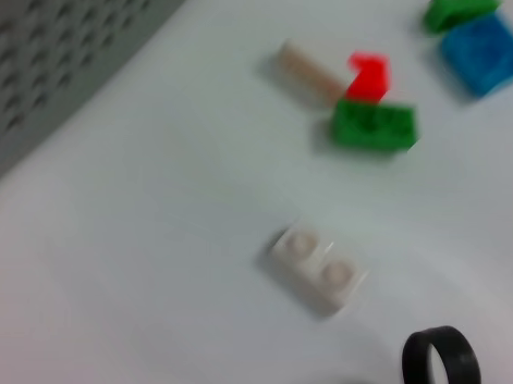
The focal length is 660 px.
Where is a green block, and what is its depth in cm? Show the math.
Position in the image: (387, 127)
Opposite edges: (332, 121), (417, 130)
Apparent span = √((417 − 332)² + (130 − 121)²) = 85 px
Actual span ≈ 3.3 cm
Distance from the camera = focal length × actual span / apparent span = 660 × 3.3 / 85 = 25.6 cm
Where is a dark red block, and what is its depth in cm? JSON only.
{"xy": [371, 84], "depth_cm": 26.9}
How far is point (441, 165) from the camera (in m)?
0.273
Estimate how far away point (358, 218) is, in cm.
25.4
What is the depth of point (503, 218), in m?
0.268
